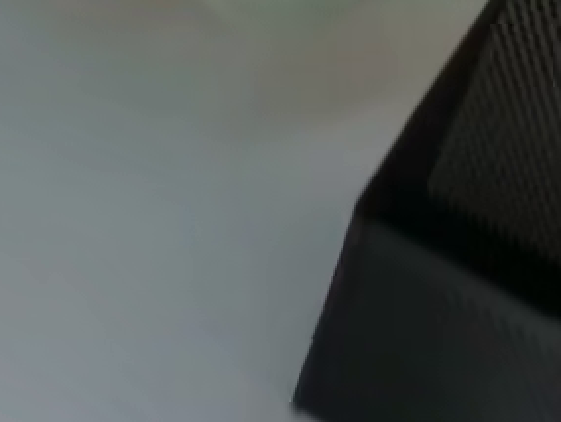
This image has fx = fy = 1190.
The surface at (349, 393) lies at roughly 26.5 centimeters from the camera.
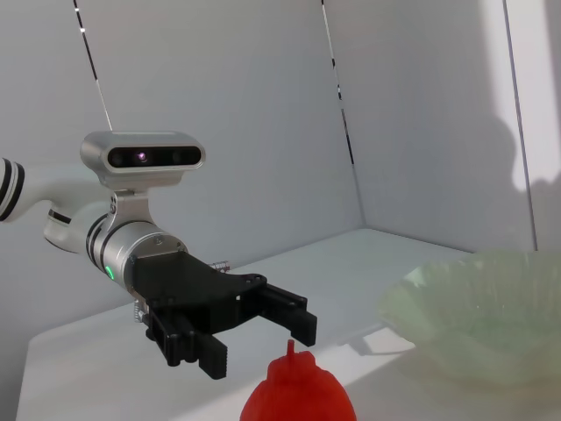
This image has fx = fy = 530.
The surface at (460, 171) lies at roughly 72.9 centimeters from the camera.
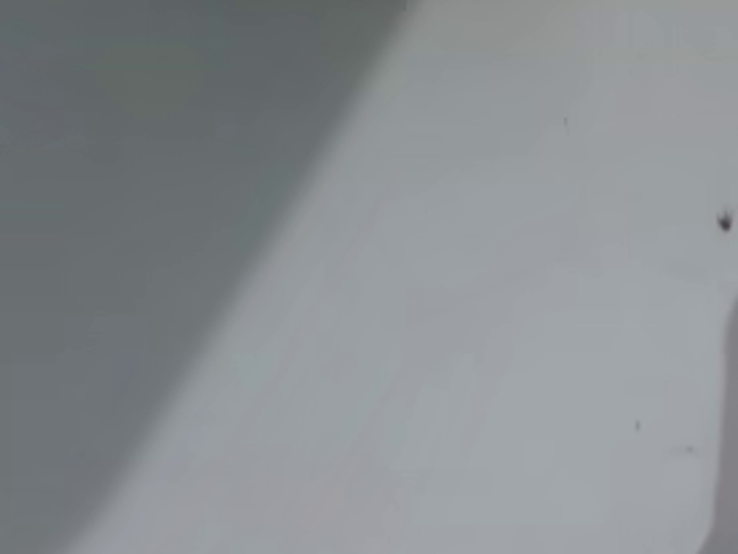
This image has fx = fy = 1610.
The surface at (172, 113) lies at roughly 22.3 centimeters from the camera.
